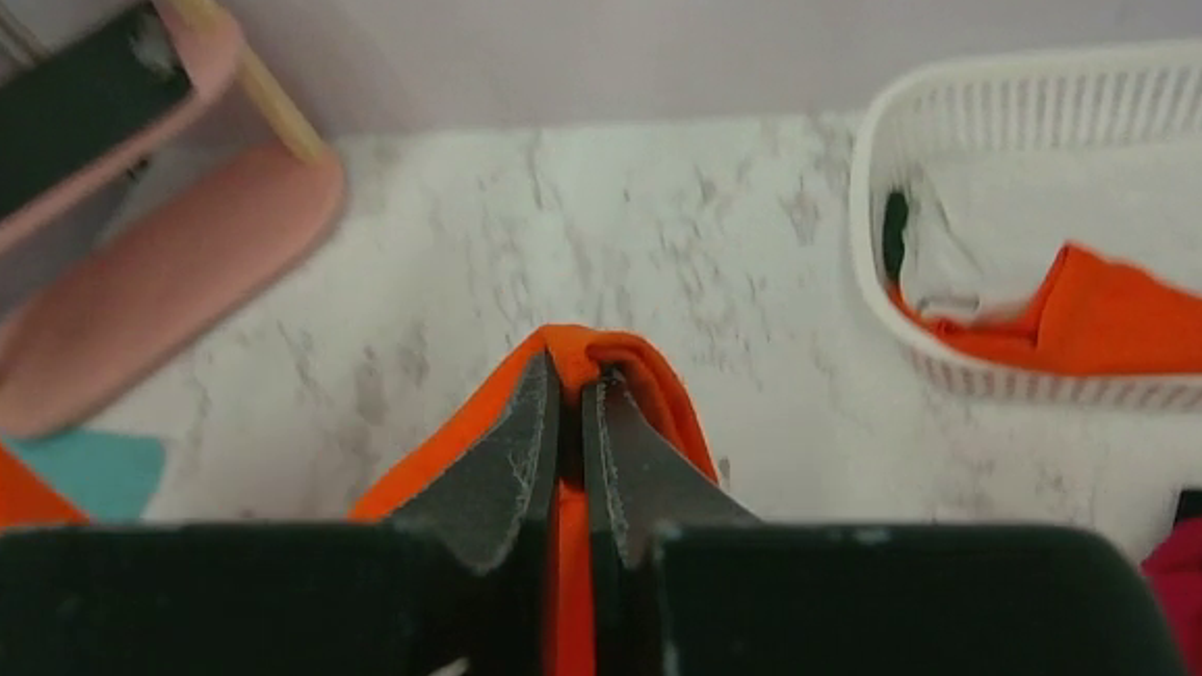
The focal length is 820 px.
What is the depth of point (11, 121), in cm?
66.3
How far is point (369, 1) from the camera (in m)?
0.690
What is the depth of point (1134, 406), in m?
0.466
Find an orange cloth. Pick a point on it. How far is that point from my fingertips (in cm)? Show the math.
Where the fingertips would meet: at (574, 375), depth ≈ 14.9 cm
Orange cloth: at (1099, 317), depth ≈ 39.2 cm
Forward = object depth − fingertip depth = 39.2 − 14.9 = 24.3 cm
Right of the fingertips ≈ 25.2 cm
Down from the fingertips ≈ 0.6 cm
Total distance = √(forward² + right² + down²) = √(24.3² + 25.2² + 0.6²) = 35.0 cm
